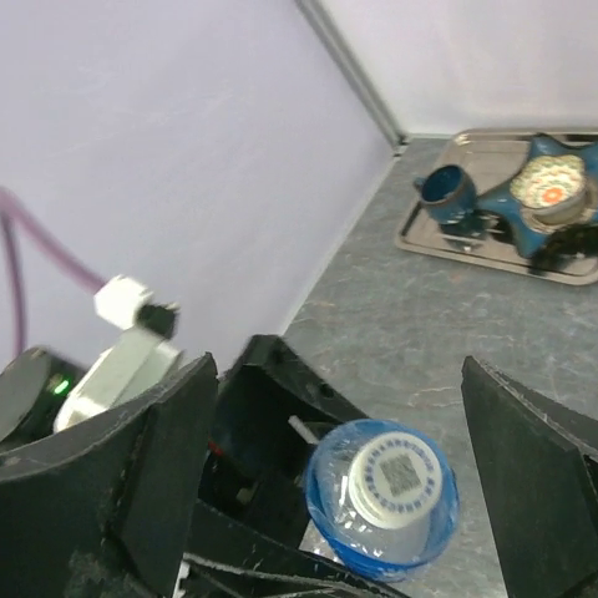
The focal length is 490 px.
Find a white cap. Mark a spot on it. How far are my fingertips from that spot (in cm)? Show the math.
Where the fingertips would meet: at (339, 368), depth ≈ 14.9 cm
White cap: at (395, 472), depth ≈ 18.4 cm
Forward = object depth - fingertip depth = 18.4 - 14.9 = 3.5 cm
Right of the fingertips ≈ 2.1 cm
Down from the fingertips ≈ 4.5 cm
Straight-line distance = √(forward² + right² + down²) = √(3.5² + 2.1² + 4.5²) = 6.1 cm
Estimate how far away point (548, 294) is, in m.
0.626
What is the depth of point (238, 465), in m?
0.242
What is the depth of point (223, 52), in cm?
74.1
